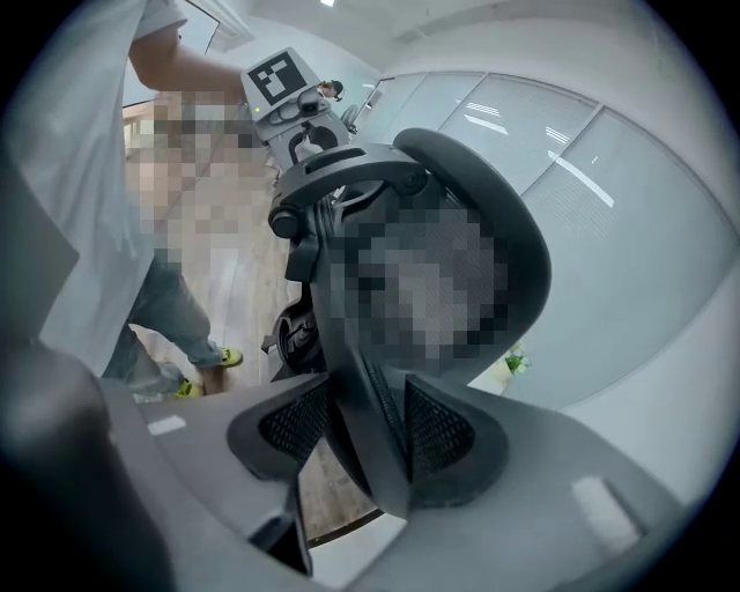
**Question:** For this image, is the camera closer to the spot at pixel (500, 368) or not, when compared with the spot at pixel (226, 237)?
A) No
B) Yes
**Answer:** B)

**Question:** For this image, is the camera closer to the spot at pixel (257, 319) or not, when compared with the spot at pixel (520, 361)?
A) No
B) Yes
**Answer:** A)

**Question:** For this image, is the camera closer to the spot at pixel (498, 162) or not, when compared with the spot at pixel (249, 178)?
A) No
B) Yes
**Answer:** B)

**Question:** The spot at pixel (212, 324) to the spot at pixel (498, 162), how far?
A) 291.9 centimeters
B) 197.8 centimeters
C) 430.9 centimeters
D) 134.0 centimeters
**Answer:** B)

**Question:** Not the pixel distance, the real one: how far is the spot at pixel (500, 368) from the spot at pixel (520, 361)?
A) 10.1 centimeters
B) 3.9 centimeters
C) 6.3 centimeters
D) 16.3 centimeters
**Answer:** A)

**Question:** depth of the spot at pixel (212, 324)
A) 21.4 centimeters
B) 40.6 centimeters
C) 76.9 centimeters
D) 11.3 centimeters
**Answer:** C)

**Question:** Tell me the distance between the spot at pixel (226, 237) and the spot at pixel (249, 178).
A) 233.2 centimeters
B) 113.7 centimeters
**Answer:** B)

